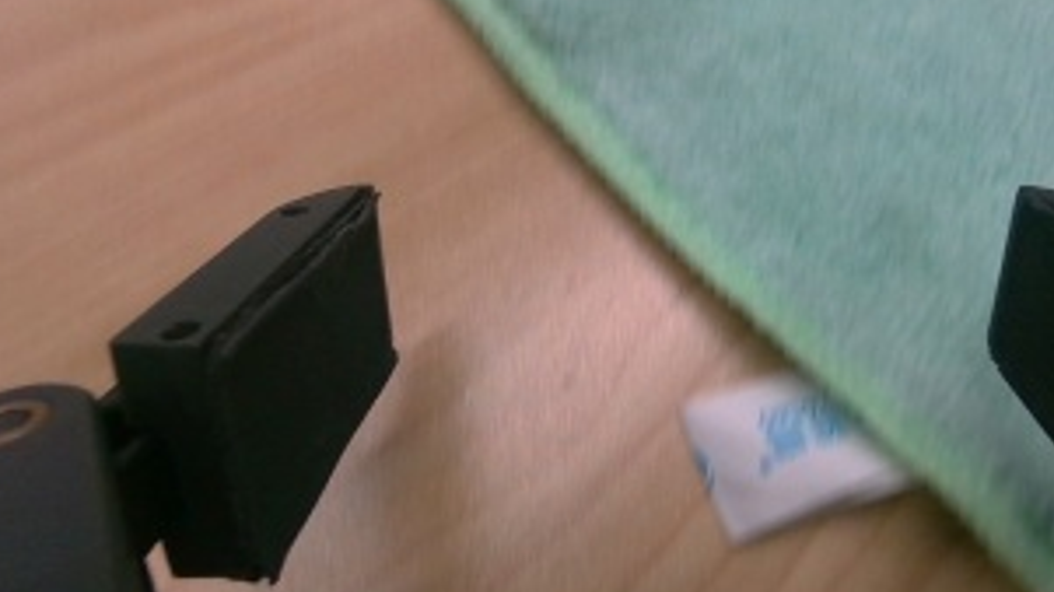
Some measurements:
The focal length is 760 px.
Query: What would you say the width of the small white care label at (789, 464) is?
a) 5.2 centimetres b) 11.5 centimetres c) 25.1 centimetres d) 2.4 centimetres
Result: d
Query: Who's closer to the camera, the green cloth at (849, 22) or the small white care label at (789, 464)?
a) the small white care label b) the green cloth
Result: a
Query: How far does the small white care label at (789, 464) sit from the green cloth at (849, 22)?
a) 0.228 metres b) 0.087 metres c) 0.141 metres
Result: b
